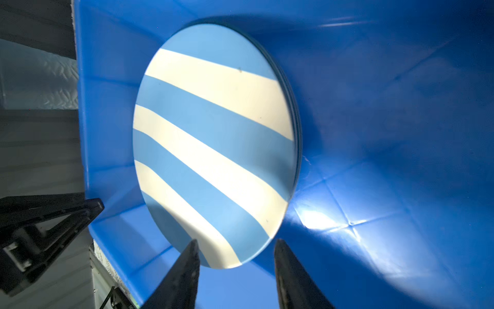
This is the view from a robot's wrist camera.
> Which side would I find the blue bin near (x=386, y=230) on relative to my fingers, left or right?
Right.
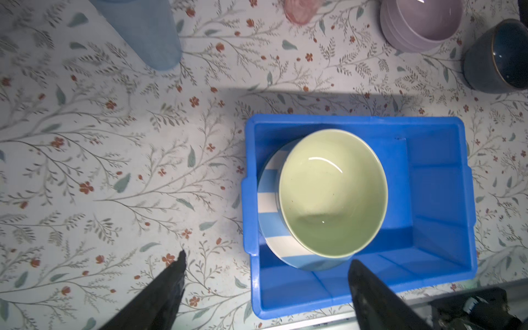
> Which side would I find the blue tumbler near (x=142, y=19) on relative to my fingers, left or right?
Left.
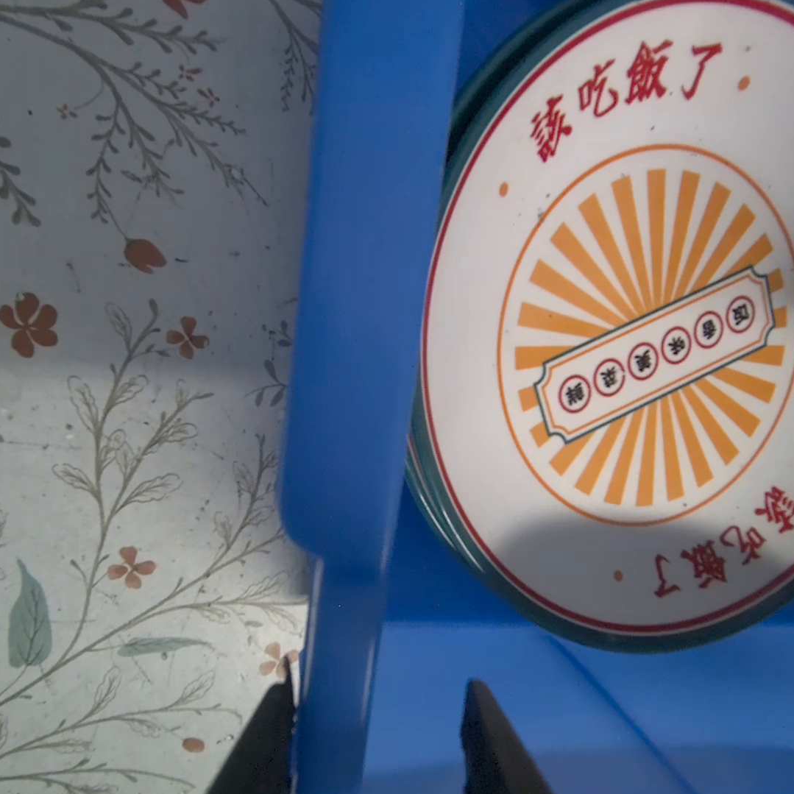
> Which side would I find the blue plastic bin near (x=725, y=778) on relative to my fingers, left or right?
Right.
